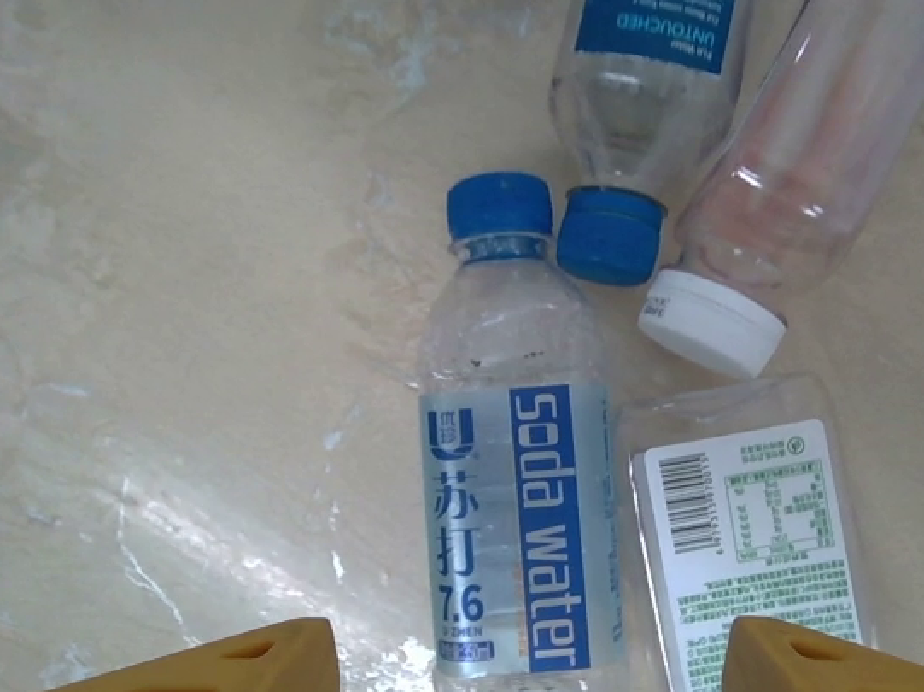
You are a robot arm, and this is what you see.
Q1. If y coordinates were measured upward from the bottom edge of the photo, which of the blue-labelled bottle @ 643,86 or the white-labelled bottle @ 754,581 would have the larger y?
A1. the blue-labelled bottle

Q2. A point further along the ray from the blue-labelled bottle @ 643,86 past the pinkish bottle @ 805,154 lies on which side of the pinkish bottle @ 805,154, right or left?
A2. right

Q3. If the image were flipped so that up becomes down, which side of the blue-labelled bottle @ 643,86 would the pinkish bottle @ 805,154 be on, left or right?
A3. right

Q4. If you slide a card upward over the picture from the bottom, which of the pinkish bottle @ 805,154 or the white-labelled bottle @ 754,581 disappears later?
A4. the pinkish bottle

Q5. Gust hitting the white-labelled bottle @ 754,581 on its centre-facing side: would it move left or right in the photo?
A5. right

